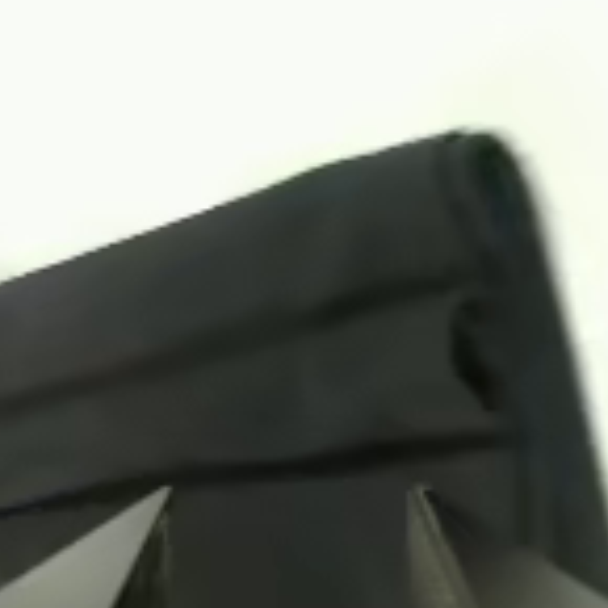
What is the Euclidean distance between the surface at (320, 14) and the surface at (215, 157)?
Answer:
5.4 cm.
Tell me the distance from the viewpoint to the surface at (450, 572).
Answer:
16.4 cm.
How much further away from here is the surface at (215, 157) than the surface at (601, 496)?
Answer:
5.3 cm.
